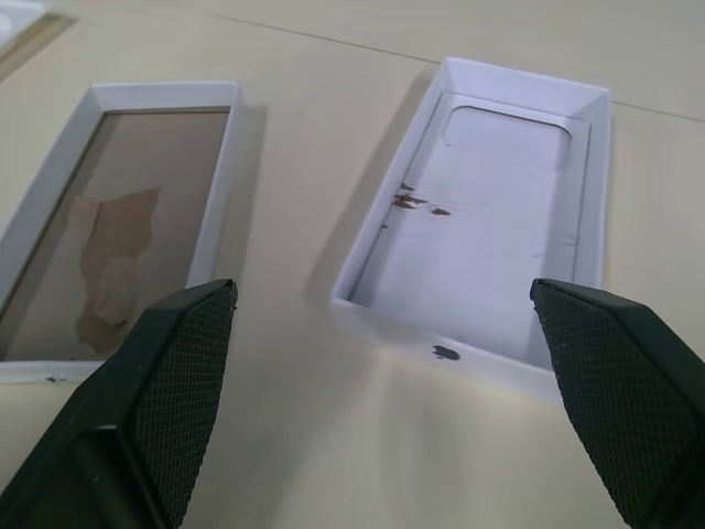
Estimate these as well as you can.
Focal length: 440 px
Q: Next, the distance between pixel [382, 227] and pixel [502, 259]. Give it in inches.
A: They're about 2.2in apart.
Q: Where in the image can you see any box?
A: [122, 220]
Q: Say how far pixel [557, 217] is from pixel [246, 223]. Give it in inches.
A: It's about 6.0in.
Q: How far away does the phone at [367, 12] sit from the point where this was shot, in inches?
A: I don't see a phone.
